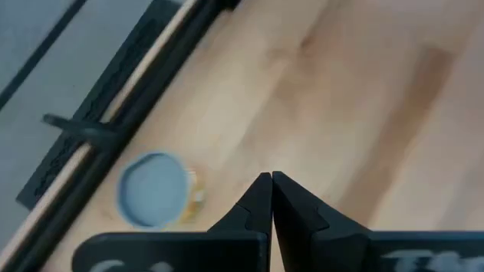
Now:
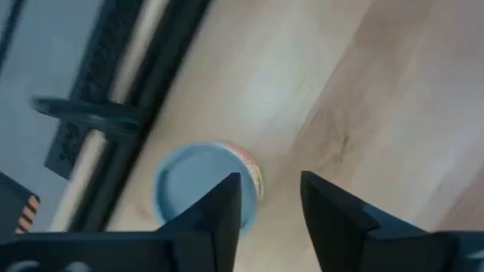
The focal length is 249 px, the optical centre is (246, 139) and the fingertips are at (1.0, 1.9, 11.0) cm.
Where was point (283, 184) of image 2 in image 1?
[217, 191]
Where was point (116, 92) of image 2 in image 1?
[105, 118]
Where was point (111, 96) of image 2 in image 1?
[102, 119]
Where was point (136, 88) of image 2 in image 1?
[121, 116]
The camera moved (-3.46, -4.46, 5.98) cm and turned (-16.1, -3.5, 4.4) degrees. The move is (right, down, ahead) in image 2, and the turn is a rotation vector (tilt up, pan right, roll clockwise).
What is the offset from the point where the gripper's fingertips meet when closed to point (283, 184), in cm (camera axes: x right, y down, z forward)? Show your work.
Match in image 1: (217, 191)
Lens distortion: small
Corrected for the turn = (217, 191) rotated by (16.1, 3.5, -4.4) degrees = (234, 122)
Parallax in y = 122 − 184 = -62 px
Pixels from centre = 122 − 139 = -17 px
Depth = (focal length × move down − pixels from centre × move ahead) ÷ parallax = (249 × (-4.46) − (-17) × 5.98) ÷ (-62) = (-1110.54 − (-101.66)) ÷ (-62) = -1008.88 ÷ (-62) = 16.3 cm
Right of the camera = (x − centre x) × depth ÷ focal length = (283 − 246) × 16.3 ÷ 249 = 2.4 cm
Down from the camera = (y − centre y) × depth ÷ focal length = (184 − 139) × 16.3 ÷ 249 = 2.9 cm
Offset = (right, down, depth) − fingertips = (2.4, 2.9, 16.3) − (1.0, 1.9, 11.0) = (1.4, 1.0, 5.3) cm
If I closed now, would that point be between the fingertips? no
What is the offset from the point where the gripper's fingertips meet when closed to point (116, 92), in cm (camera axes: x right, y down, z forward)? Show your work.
Match in image 1: (105, 118)
Lens distortion: small
Corrected for the turn = (105, 118) rotated by (16.1, 3.5, -4.4) degrees = (113, 57)
Parallax in y = 57 − 92 = -35 px
Pixels from centre = 57 − 139 = -82 px
Depth = (focal length × move down − pixels from centre × move ahead) ÷ parallax = (249 × (-4.46) − (-82) × 5.98) ÷ (-35) = (-1110.54 − (-490.36)) ÷ (-35) = -620.18 ÷ (-35) = 17.7 cm
Right of the camera ≈ -9.4 cm
Down from the camera ≈ -3.4 cm
Offset = (right, down, depth) − fingertips = (-9.4, -3.4, 17.7) − (1.0, 1.9, 11.0) = (-10.4, -5.3, 6.7) cm
If I closed now, would that point be between the fingertips? no
